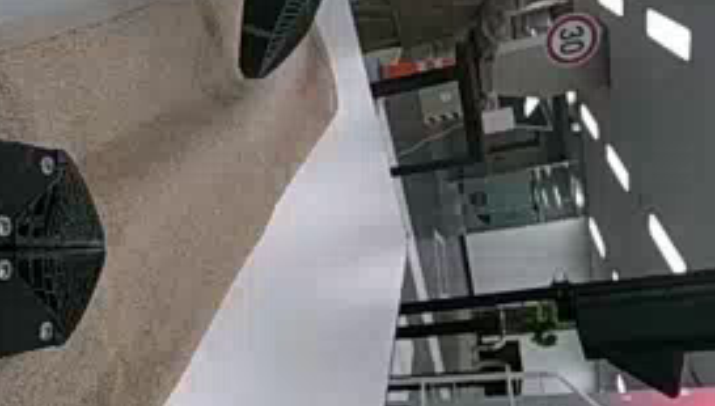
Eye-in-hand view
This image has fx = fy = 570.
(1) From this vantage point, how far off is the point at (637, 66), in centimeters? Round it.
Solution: Its depth is about 604 centimeters.
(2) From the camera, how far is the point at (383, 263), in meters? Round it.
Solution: I'd estimate 0.76 meters.
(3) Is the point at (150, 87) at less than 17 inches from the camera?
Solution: Yes.
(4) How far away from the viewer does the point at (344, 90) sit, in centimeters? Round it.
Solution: About 70 centimeters.
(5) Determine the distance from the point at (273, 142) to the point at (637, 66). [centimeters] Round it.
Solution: Around 641 centimeters, point to point.
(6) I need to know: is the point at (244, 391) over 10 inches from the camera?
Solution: Yes.
